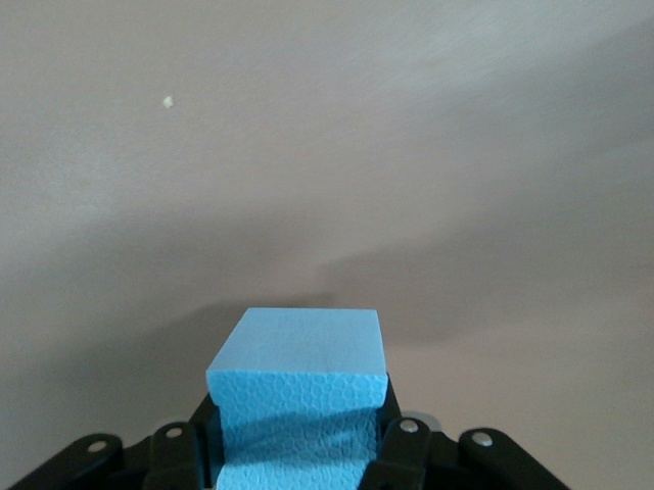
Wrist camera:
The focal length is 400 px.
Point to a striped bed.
No striped bed visible.
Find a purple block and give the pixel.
Not in view.
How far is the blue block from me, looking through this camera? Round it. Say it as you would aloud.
Twelve centimetres.
